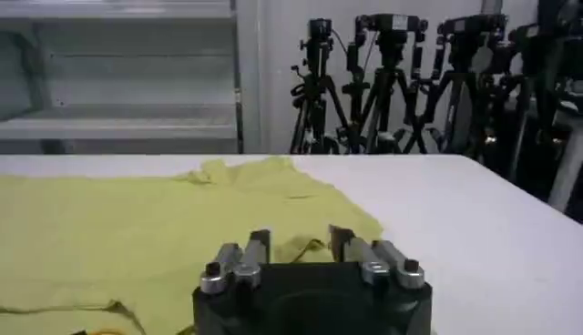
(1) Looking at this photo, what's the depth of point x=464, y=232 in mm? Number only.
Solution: 316
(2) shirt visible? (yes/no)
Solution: yes
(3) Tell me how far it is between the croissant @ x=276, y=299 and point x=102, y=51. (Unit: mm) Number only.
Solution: no croissant visible
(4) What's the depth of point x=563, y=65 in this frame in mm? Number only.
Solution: 999
